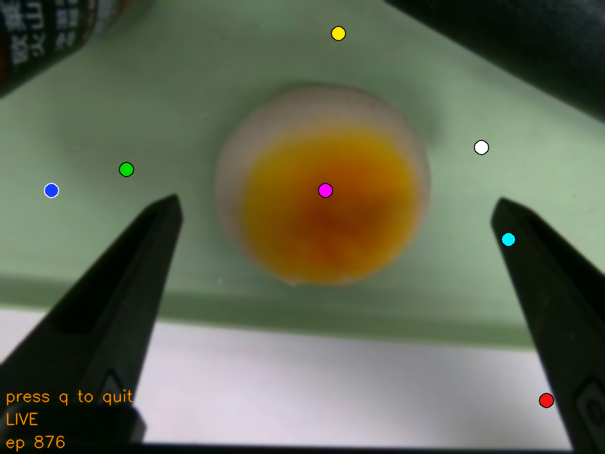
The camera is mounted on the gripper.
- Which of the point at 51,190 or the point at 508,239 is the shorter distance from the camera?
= point at 508,239
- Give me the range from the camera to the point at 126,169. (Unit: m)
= 0.15
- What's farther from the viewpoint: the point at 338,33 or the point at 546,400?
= point at 546,400
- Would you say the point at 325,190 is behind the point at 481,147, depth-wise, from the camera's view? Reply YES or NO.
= NO
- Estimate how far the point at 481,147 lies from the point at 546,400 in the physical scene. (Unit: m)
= 0.15
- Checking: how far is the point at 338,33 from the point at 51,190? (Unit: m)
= 0.11
